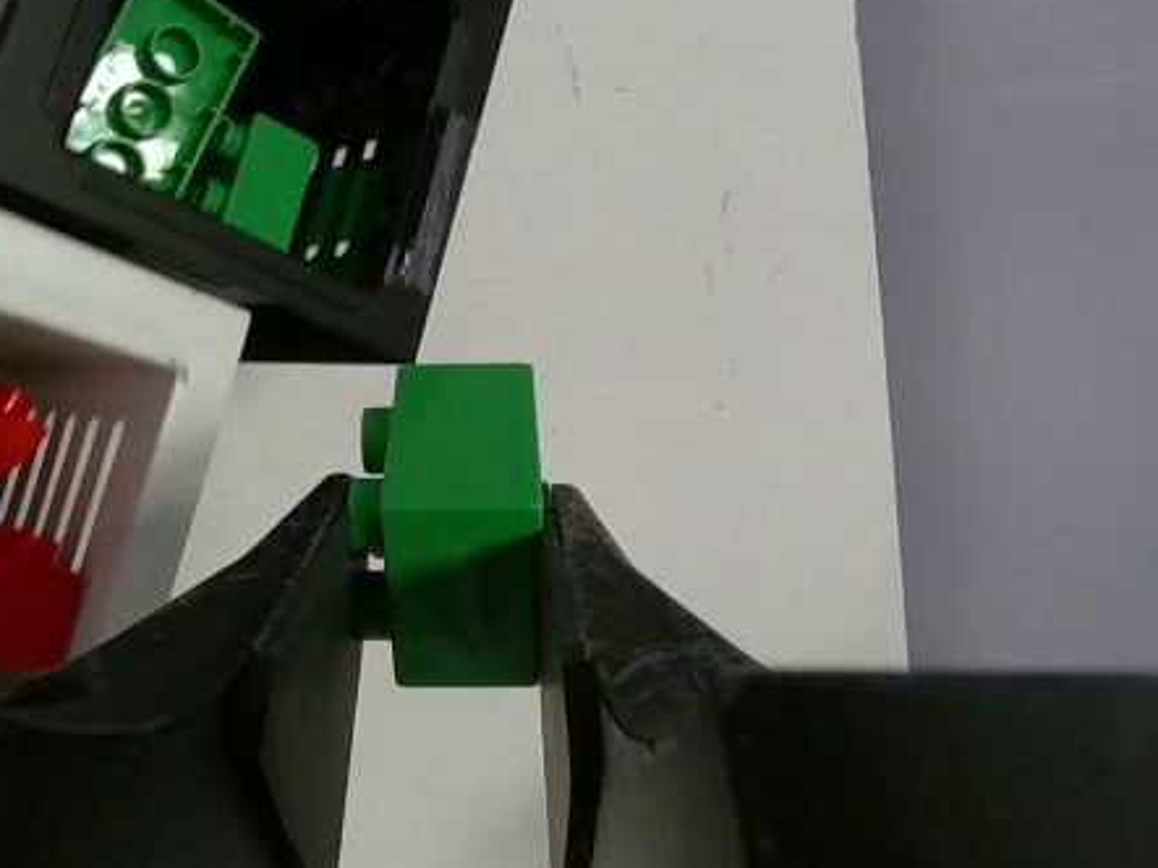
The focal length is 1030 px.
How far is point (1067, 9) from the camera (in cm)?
61.3
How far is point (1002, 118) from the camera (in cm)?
64.9
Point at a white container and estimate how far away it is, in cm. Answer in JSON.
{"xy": [124, 354], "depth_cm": 19.2}
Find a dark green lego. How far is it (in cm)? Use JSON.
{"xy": [453, 508], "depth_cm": 12.6}
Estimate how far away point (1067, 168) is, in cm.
63.0
